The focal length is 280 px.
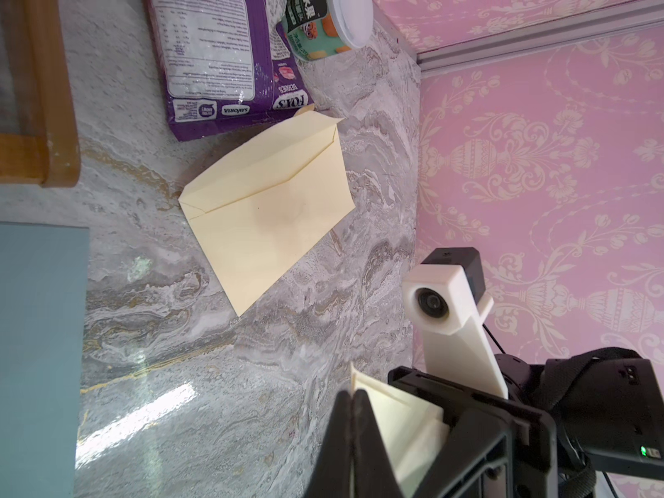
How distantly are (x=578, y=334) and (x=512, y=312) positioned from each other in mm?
122

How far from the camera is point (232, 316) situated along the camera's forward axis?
26.4 centimetres

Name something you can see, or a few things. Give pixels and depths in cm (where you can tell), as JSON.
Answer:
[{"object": "folded cream sheet", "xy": [406, 418]}, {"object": "cream envelope", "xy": [267, 206], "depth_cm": 28.2}]

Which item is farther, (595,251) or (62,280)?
(595,251)

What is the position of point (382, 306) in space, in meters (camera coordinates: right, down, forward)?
(0.098, 0.103, 0.526)

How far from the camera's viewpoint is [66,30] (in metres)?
0.162

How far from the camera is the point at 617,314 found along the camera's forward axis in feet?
1.642

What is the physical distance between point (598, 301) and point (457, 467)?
0.616 meters

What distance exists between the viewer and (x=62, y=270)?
171 millimetres

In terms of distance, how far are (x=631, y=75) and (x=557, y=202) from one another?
0.222m

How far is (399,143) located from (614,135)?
0.387m

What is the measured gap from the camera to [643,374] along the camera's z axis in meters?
0.158

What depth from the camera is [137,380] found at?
20.7 cm

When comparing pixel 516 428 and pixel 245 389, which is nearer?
pixel 516 428

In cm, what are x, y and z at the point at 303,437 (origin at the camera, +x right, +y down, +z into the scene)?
(-3.4, 22.7, 36.6)

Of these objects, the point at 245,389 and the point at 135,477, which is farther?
the point at 245,389

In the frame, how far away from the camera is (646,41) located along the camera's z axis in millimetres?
422

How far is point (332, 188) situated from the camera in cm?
36.5
